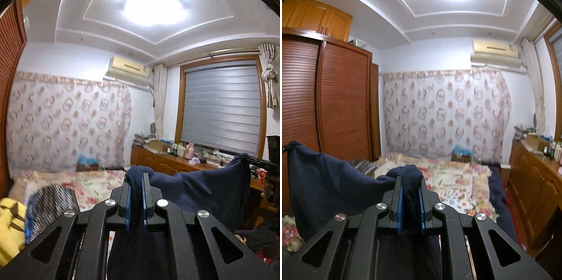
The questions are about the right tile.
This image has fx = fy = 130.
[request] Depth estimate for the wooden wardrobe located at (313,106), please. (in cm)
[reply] Approx. 82.6 centimetres
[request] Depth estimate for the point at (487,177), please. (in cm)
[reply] Approx. 130.9 centimetres
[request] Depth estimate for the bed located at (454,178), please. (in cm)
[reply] Approx. 133.2 centimetres
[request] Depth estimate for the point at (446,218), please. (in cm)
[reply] Approx. 6.8 centimetres
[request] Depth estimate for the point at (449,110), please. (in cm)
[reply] Approx. 226.5 centimetres
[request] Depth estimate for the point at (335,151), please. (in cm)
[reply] Approx. 109.2 centimetres
